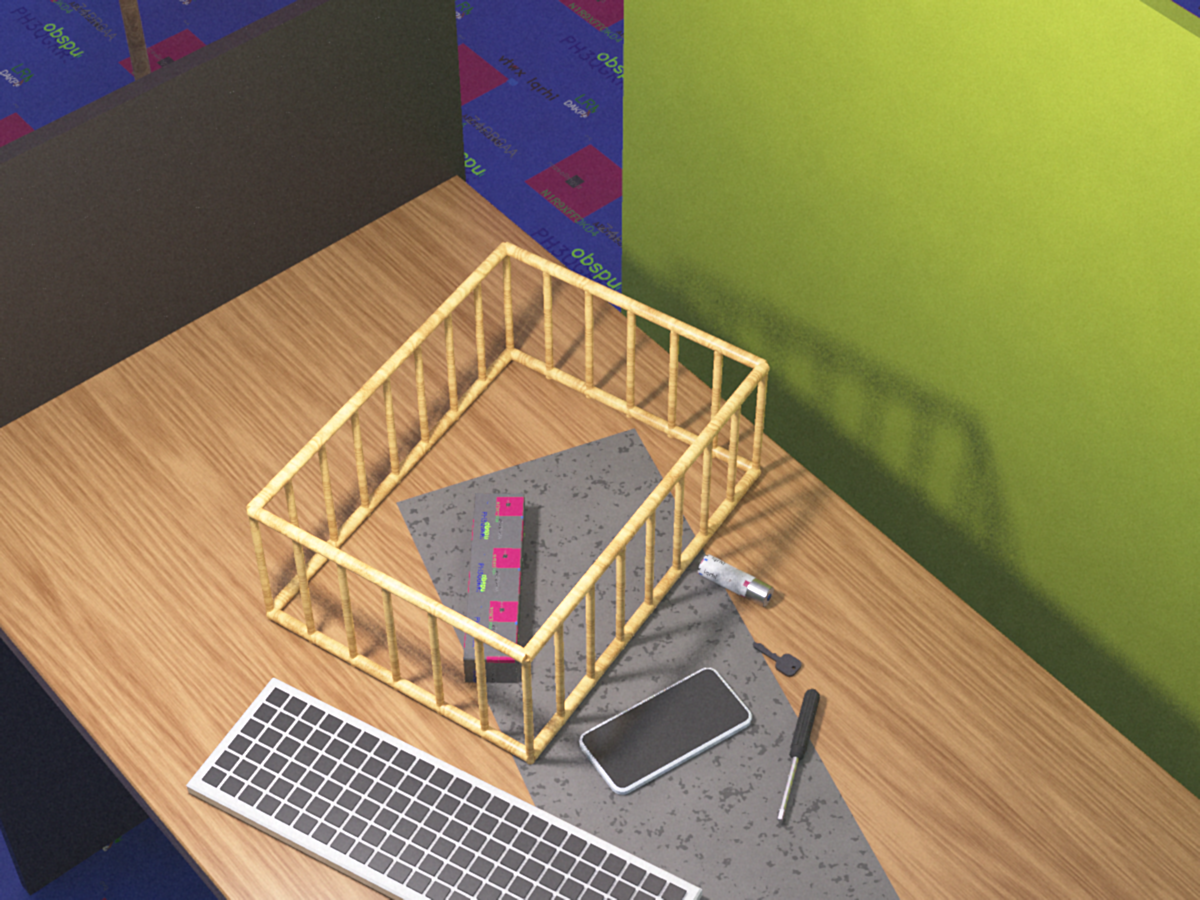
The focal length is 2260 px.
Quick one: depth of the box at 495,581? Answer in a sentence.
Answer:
The camera is 2.06 m from the box at 495,581.
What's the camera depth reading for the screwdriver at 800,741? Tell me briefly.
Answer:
Approximately 1.98 m.
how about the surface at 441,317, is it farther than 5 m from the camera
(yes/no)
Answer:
no
